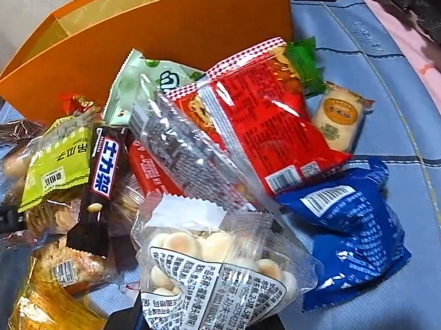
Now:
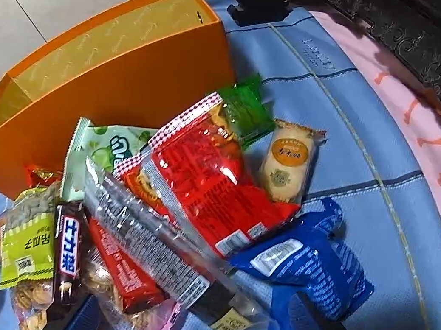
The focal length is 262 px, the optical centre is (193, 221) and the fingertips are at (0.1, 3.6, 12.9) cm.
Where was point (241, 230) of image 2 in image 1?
[295, 165]
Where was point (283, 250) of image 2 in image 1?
[334, 192]
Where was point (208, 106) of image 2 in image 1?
[272, 47]
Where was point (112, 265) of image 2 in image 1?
[150, 188]
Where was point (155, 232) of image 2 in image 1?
[207, 152]
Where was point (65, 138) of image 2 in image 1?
[112, 69]
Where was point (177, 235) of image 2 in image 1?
[228, 161]
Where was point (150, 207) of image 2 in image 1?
[202, 131]
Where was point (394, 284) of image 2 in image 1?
[428, 258]
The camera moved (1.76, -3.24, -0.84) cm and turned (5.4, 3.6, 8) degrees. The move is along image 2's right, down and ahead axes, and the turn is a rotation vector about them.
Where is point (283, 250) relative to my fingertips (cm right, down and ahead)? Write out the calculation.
In image 1: (334, 192)
Lens distortion: too large to triangulate
Depth: about 15.2 cm
Right of the camera: about 5.5 cm
Down from the camera: about 1.7 cm
From the fingertips = (right, down, depth) - fingertips = (5.5, 1.7, 15.2) - (0.1, 3.6, 12.9) = (5.4, -1.9, 2.3) cm
Between the fingers? no
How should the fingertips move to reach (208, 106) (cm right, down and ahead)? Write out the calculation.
In image 1: (272, 47)
Lens distortion: too large to triangulate
Depth: about 16.7 cm
Right of the camera: about 1.0 cm
Down from the camera: about -7.9 cm
From the fingertips = (right, down, depth) - fingertips = (1.0, -7.9, 16.7) - (0.1, 3.6, 12.9) = (0.9, -11.5, 3.8) cm
Between the fingers? no
